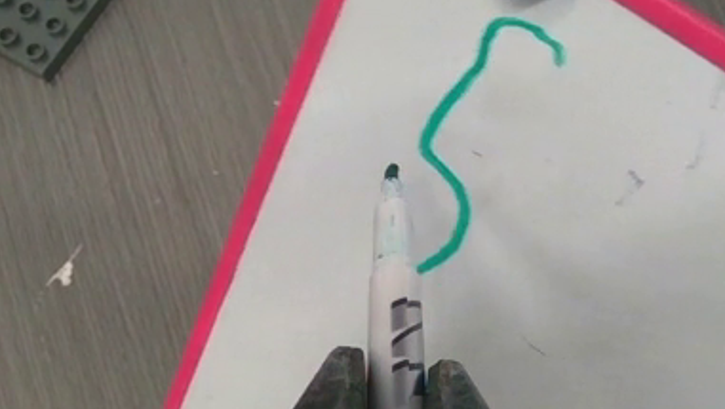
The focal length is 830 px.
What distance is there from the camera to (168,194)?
0.40m

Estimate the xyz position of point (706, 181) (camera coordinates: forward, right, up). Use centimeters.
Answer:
(17.4, 7.4, 0.5)

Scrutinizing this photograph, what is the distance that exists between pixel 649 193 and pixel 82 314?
0.28 m

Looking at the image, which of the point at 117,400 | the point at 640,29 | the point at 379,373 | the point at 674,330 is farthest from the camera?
the point at 117,400

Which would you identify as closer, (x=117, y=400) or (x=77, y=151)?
(x=117, y=400)

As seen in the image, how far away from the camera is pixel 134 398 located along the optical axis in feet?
1.20

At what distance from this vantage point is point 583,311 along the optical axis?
197 millimetres

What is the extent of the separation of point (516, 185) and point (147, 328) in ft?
0.77

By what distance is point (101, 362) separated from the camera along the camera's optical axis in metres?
0.37

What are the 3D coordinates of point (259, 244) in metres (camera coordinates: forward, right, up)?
(0.234, -0.028, -0.012)

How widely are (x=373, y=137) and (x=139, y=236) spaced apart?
217mm

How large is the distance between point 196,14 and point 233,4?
1.9 centimetres

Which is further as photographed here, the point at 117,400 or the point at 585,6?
the point at 117,400

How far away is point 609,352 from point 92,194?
27.7 cm

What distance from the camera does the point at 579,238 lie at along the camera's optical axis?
0.19 m

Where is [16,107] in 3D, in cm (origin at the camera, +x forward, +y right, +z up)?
(41.3, -16.6, 4.6)

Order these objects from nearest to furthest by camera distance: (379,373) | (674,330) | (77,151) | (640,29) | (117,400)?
(379,373), (640,29), (674,330), (117,400), (77,151)

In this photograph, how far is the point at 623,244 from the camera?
18.7cm

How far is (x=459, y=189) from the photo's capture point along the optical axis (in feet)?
0.65

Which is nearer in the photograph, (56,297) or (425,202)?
(425,202)

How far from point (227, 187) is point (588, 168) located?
24.2cm

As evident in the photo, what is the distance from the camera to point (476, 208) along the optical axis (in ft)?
0.65

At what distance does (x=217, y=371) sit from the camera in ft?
0.85
